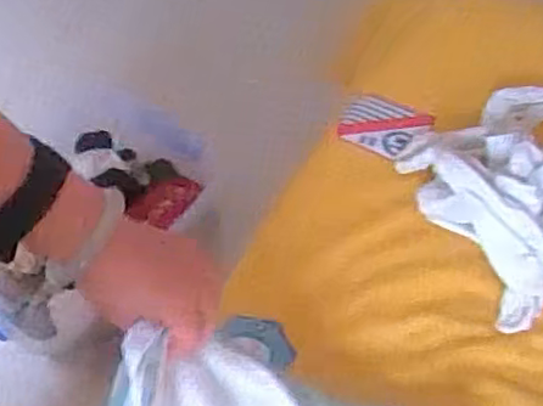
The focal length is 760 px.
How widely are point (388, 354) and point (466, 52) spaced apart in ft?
1.70

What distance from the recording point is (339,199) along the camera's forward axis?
0.75 metres

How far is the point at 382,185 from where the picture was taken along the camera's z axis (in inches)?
29.88

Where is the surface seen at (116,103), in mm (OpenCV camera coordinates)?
(-223, -143, 1106)

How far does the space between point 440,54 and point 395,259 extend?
42.8 cm

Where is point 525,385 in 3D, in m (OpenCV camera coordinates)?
(0.220, 0.159, 0.660)

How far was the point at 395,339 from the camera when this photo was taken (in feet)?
2.24

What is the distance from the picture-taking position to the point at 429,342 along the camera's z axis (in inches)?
26.77

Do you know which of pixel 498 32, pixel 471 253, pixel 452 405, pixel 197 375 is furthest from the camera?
pixel 498 32

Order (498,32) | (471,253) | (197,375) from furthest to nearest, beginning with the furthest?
(498,32) > (471,253) > (197,375)

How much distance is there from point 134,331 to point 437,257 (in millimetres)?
325

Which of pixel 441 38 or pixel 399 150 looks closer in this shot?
pixel 399 150

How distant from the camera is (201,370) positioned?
1.839ft

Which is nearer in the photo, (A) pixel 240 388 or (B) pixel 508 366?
(A) pixel 240 388

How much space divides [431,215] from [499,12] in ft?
1.28

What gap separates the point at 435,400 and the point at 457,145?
0.803 ft

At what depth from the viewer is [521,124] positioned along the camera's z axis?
0.78 m

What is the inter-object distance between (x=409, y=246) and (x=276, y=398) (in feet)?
0.74

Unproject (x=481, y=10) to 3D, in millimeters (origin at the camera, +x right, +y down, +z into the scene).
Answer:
(274, -252, 990)

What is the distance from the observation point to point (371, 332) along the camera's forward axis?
686mm

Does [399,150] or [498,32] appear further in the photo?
[498,32]

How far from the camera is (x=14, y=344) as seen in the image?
1.01 meters

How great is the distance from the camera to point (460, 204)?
70.2 centimetres
